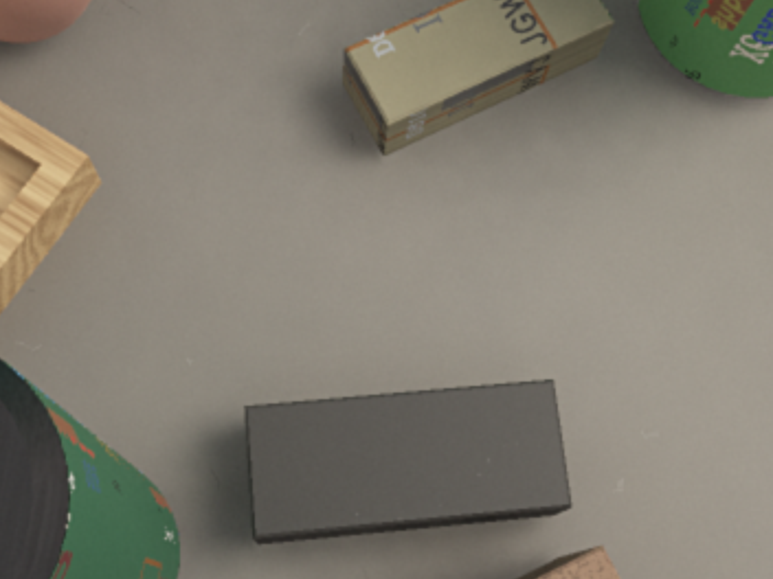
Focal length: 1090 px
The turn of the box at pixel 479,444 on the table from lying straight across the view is 6°.
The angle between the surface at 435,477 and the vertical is 90°.
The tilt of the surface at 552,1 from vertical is 90°.
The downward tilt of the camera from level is 73°.
